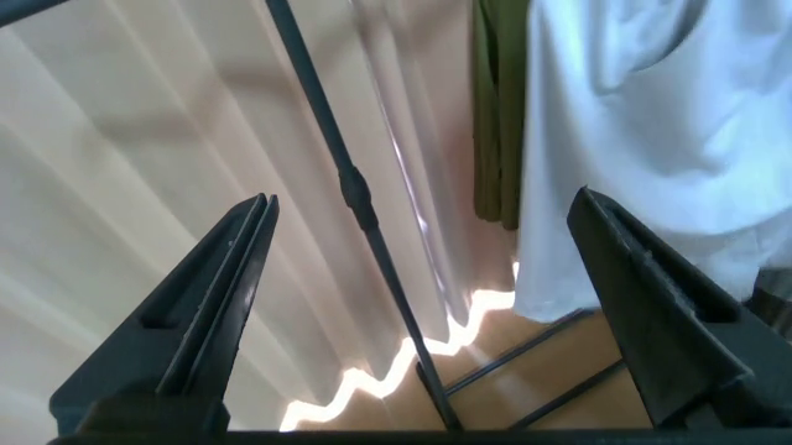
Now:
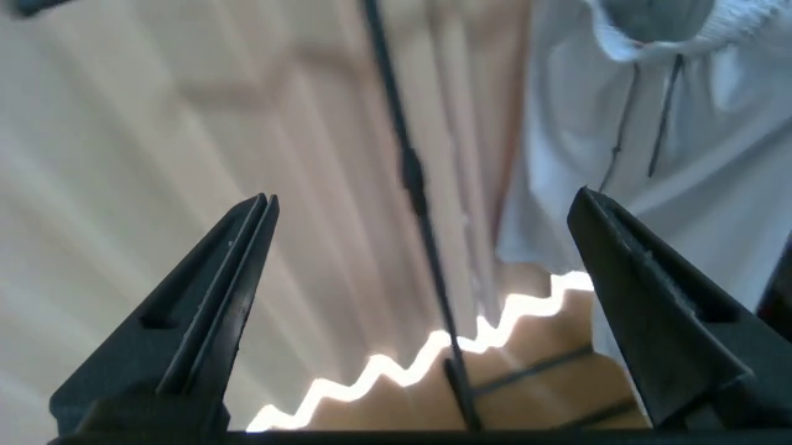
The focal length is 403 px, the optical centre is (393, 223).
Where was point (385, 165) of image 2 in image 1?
[332, 180]
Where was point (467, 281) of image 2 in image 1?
[430, 284]
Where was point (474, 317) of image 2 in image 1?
[444, 318]
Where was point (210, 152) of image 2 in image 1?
[144, 188]
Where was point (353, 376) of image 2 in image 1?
[328, 395]
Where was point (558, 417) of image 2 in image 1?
[534, 404]
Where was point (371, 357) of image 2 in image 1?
[345, 373]
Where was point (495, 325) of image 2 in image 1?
[464, 324]
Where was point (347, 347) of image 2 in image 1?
[319, 367]
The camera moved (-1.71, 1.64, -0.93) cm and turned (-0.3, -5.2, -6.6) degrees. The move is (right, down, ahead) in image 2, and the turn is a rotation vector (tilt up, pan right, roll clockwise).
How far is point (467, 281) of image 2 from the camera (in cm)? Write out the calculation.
In image 1: (430, 284)
Lens distortion: small
Without the rotation = (430, 284) rotated by (0.3, 5.2, 6.6) degrees = (460, 289)
Shift in y = 289 - 281 = 8 px, too small to triangulate
Depth by eye: about 93.3 cm
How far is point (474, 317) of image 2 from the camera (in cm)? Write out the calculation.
In image 1: (444, 318)
Lens distortion: small
Without the rotation = (444, 318) rotated by (0.3, 5.2, 6.6) degrees = (470, 325)
Shift in y = 325 - 317 = 8 px, too small to triangulate
Depth by eye: about 102.7 cm
